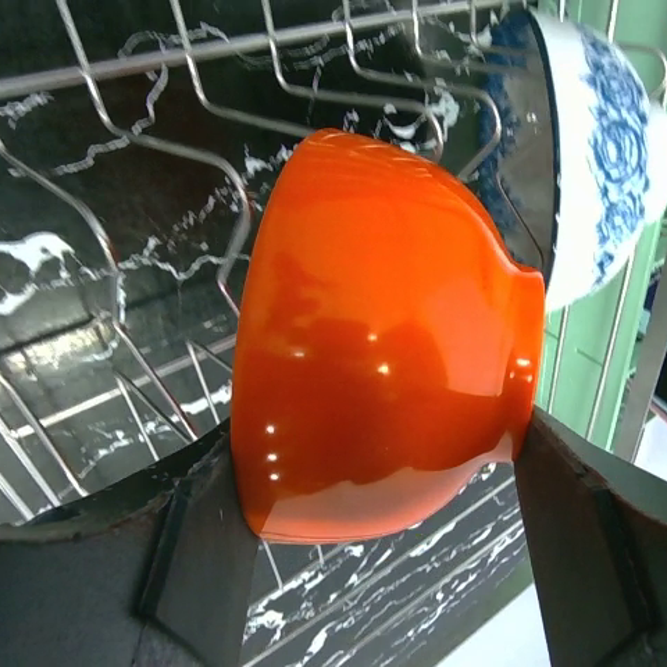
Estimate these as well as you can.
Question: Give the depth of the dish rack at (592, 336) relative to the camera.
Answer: 0.345 m.

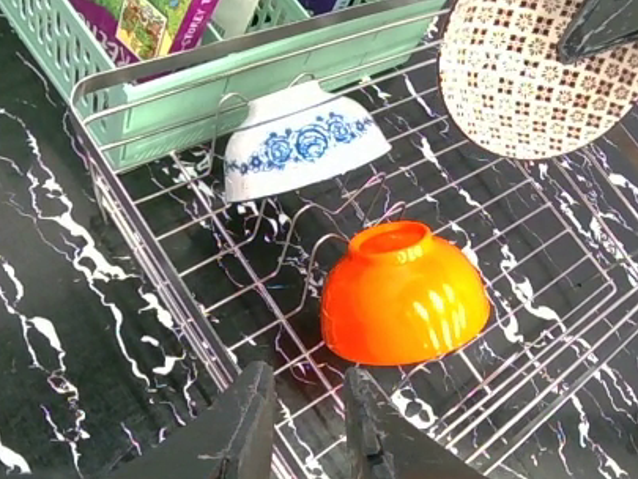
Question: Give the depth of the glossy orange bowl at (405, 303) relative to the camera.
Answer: 0.365 m.

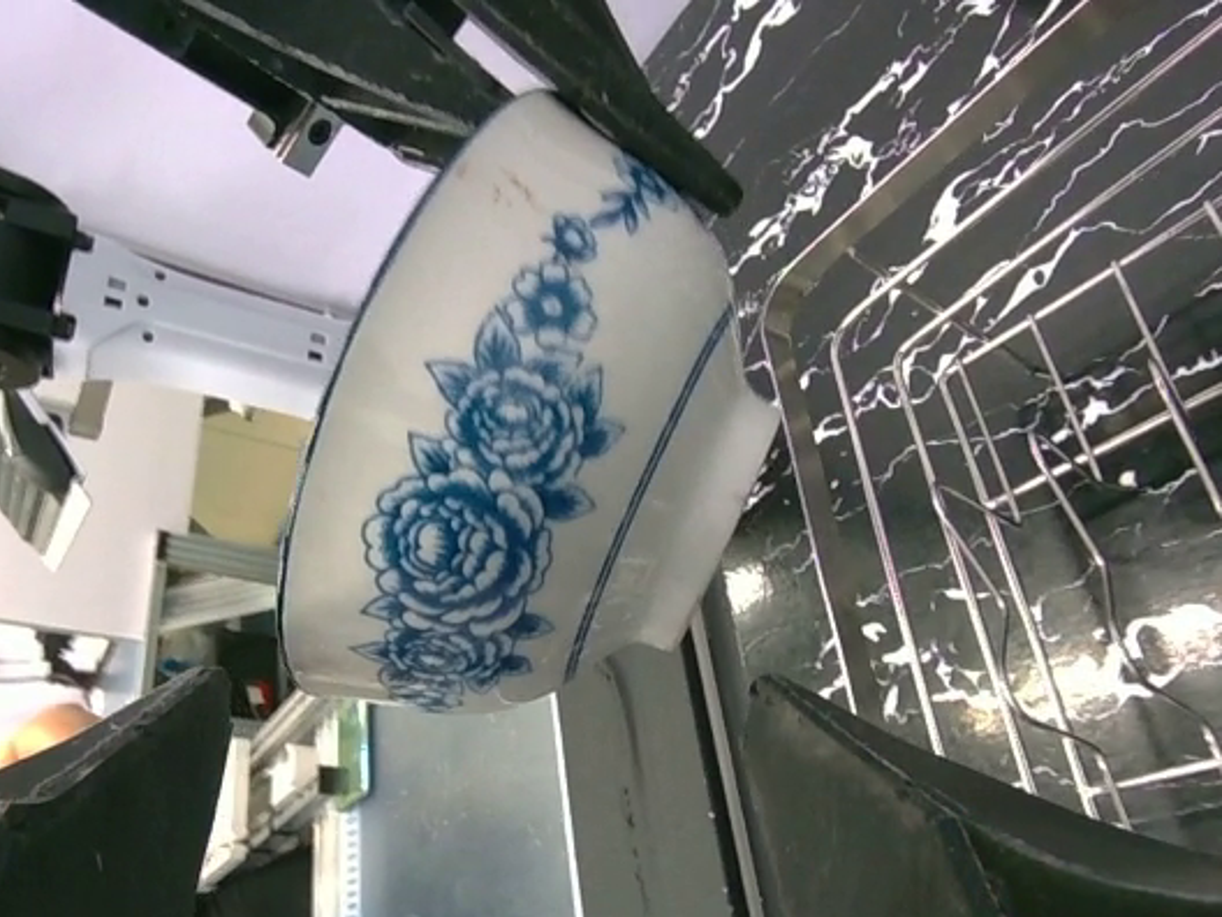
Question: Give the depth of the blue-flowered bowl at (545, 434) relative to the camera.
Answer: 0.122 m.

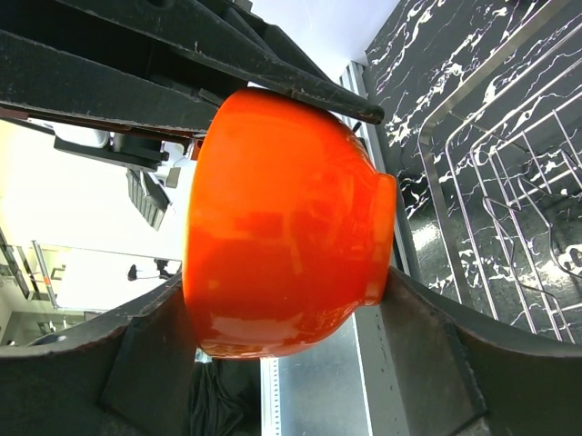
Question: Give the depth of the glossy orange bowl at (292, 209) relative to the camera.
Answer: 0.102 m.

